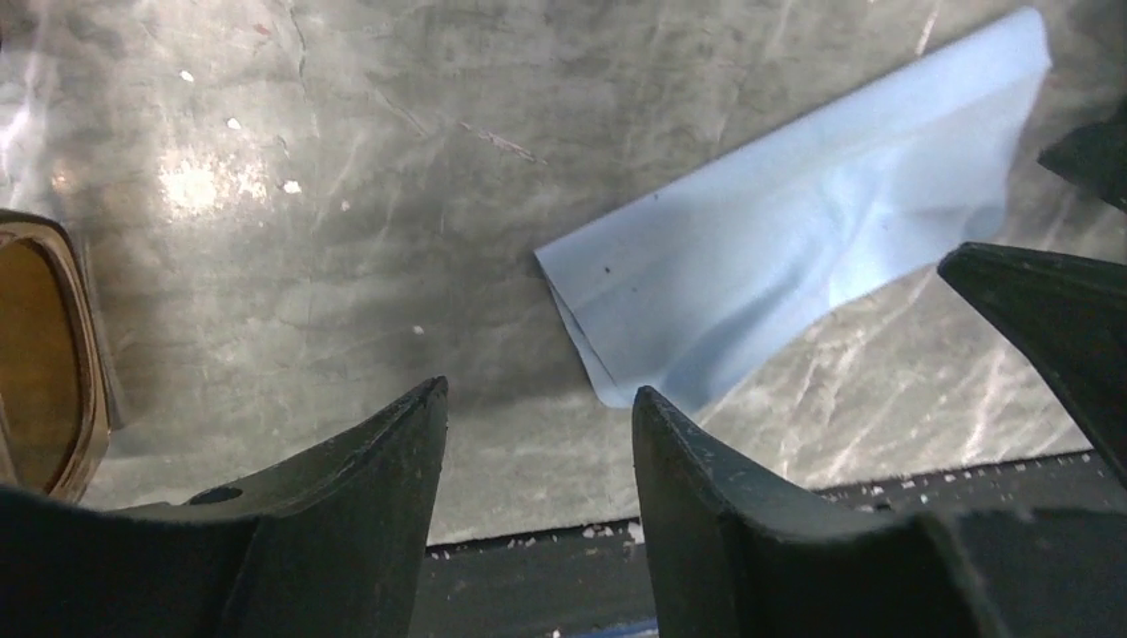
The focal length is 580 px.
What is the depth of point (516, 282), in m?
0.15
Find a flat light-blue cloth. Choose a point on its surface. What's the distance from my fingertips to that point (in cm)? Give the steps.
Where the fingertips would meet: at (538, 390), depth ~ 14.9 cm
Flat light-blue cloth: at (798, 226), depth ~ 15.9 cm
Forward = object depth - fingertip depth = 15.9 - 14.9 = 1.0 cm
Right of the fingertips ~ 7.2 cm
Down from the fingertips ~ -4.4 cm
Distance = sqrt(forward**2 + right**2 + down**2) = sqrt(1.0**2 + 7.2**2 + (-4.4)**2) = 8.5 cm
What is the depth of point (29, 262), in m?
0.10
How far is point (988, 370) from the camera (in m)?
0.22
